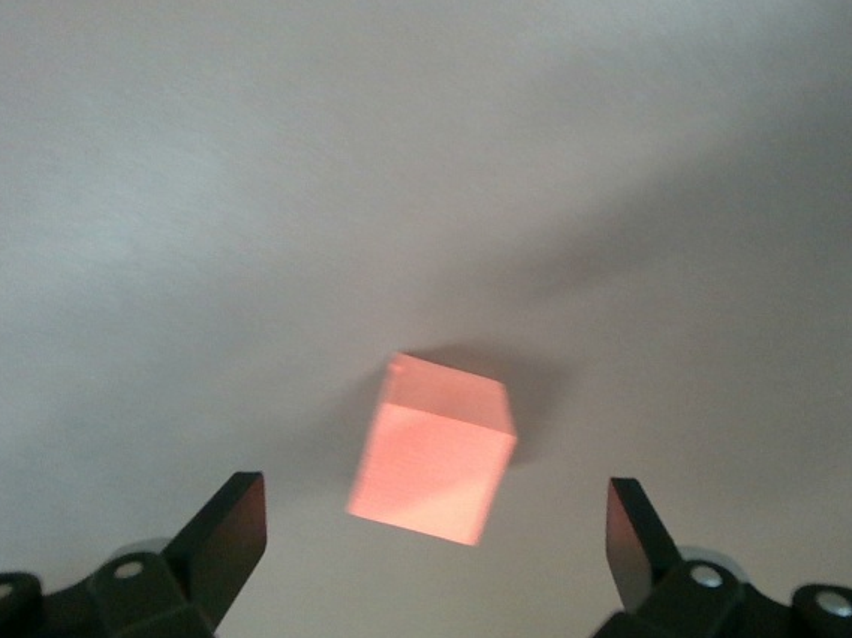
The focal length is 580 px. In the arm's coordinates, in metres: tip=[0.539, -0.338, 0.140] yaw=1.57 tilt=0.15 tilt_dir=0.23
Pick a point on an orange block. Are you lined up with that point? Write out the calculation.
Orange block: pixel (434, 450)
Spot straight below the gripper: (444, 345)
Offset right in the image ≈ -0.004 m
Offset up in the image ≈ -0.027 m
Image right, in the arm's axes = (cos(yaw), sin(yaw)) = (cos(1.57), sin(1.57)) = (0.001, 1.000)
Image up, in the arm's axes = (-sin(yaw), cos(yaw)) = (-1.000, 0.001)
Move = offset right · image right + offset up · image up = -0.004 · (0.001, 1.000) + (-0.027) · (-1.000, 0.001) = (0.027, -0.004) m
Target = tip + move = (0.539, -0.338) + (0.027, -0.004) = (0.566, -0.342) m
Distance to move = √(0.027² + (-0.004)²) = 0.027 m
Lined up (within 0.02 m)? 0.027 ≥ 0.02, so no
